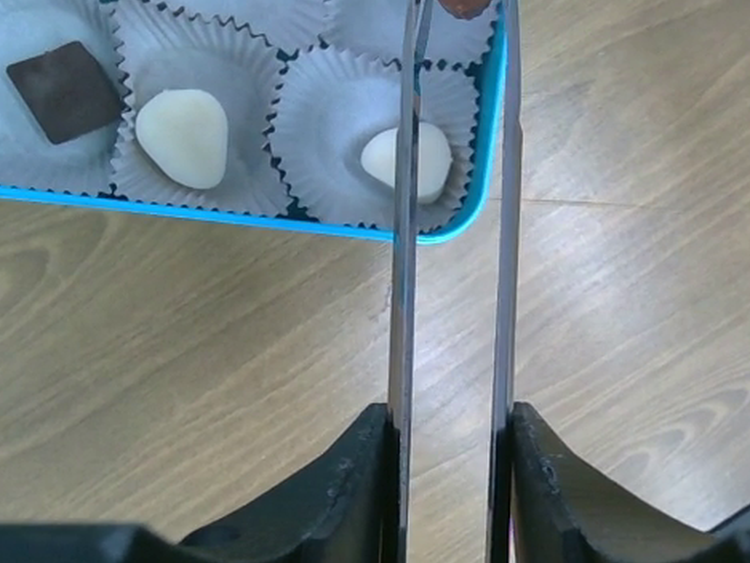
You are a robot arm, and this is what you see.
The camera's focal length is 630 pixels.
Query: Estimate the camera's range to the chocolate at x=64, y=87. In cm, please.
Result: 21.3 cm
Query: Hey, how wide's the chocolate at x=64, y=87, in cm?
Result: 2.8 cm
